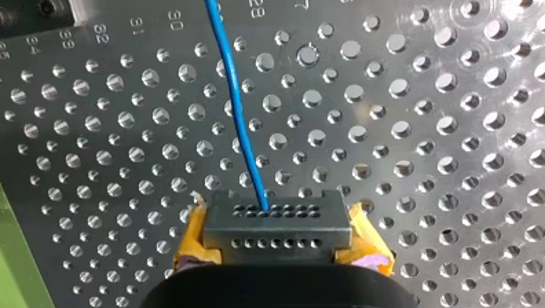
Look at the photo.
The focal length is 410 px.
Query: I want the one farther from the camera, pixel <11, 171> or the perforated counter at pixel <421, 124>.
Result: Pixel <11, 171>
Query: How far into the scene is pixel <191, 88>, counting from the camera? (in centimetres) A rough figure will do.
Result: About 21 cm
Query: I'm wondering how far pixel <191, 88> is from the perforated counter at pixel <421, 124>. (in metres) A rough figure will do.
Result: About 0.11 m
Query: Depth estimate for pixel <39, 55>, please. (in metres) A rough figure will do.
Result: About 0.22 m
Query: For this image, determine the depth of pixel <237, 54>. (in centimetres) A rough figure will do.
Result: About 20 cm
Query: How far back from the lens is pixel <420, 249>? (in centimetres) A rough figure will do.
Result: About 22 cm
